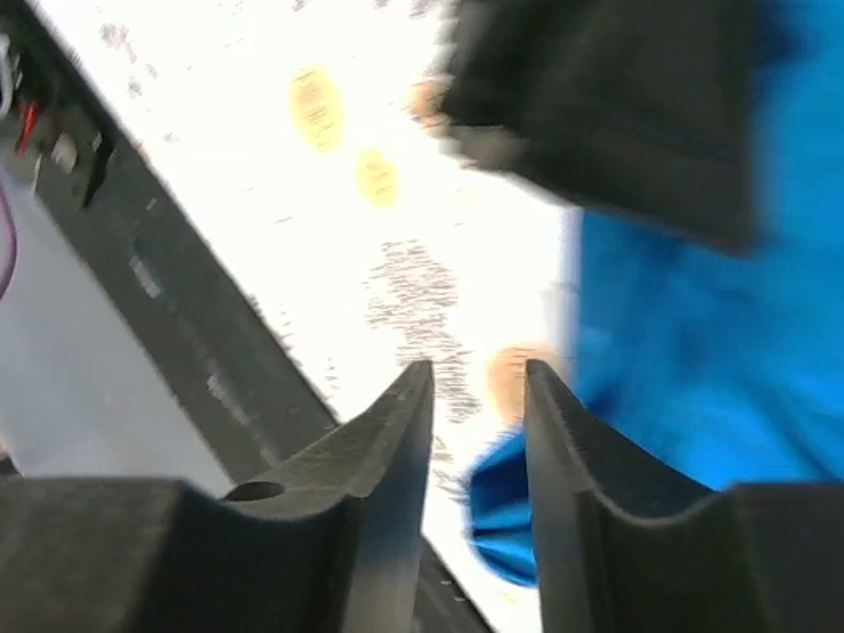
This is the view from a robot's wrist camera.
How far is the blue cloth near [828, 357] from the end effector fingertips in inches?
4.1

